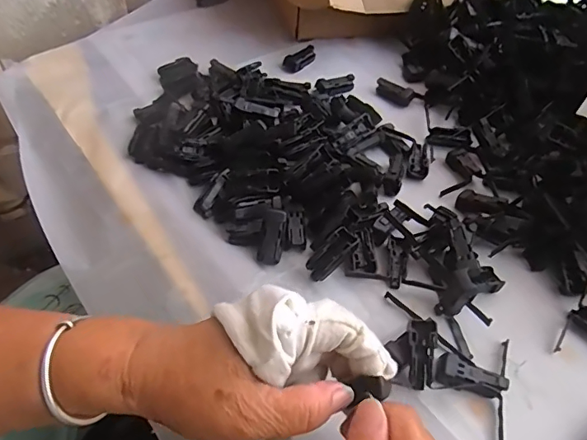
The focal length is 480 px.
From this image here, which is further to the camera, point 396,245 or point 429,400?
point 396,245

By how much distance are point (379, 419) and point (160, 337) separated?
0.392 feet

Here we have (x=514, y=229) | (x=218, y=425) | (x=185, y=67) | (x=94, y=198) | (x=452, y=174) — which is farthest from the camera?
(x=185, y=67)

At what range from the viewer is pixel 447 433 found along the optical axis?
325mm

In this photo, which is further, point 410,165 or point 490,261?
point 410,165

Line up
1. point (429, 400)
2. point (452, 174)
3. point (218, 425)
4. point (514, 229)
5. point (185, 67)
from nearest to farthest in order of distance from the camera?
point (218, 425) < point (429, 400) < point (514, 229) < point (452, 174) < point (185, 67)

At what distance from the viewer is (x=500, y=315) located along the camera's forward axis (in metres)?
0.38

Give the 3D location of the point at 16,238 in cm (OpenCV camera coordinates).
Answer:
(-49.7, 3.3, 88.0)

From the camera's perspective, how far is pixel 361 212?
44.1 centimetres

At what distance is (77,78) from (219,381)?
1.514 ft

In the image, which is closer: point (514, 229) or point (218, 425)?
point (218, 425)

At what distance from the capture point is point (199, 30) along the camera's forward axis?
25.22 inches

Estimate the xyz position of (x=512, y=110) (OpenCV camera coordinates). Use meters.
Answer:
(0.249, -0.124, 0.533)

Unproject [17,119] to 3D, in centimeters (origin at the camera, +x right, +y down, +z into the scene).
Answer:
(-28.4, -10.3, 50.4)

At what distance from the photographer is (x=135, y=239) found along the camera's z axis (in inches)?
16.61

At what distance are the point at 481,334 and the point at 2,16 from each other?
0.67 m

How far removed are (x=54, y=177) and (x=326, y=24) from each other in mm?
370

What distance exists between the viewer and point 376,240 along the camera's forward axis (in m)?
0.42

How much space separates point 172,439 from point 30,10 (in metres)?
0.58

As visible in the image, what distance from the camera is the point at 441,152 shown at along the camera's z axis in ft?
1.67

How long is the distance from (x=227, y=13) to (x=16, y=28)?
0.898ft

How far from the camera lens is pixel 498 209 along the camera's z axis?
43.1cm

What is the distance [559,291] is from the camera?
1.323 ft
